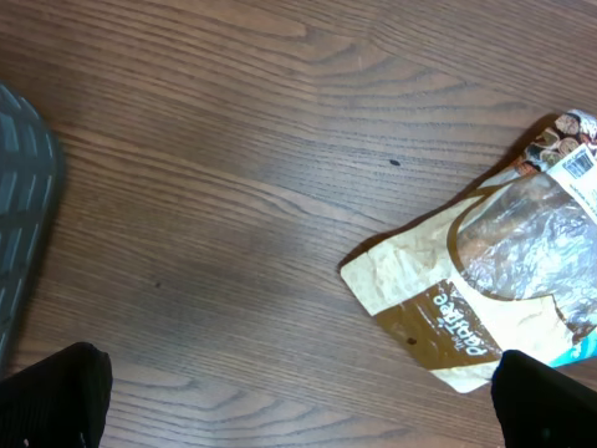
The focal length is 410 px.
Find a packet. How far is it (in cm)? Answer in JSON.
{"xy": [514, 273], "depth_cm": 28.0}
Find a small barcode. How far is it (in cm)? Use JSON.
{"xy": [577, 166], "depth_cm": 28.7}
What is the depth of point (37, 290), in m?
0.299
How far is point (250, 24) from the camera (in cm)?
29.8
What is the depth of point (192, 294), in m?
0.309
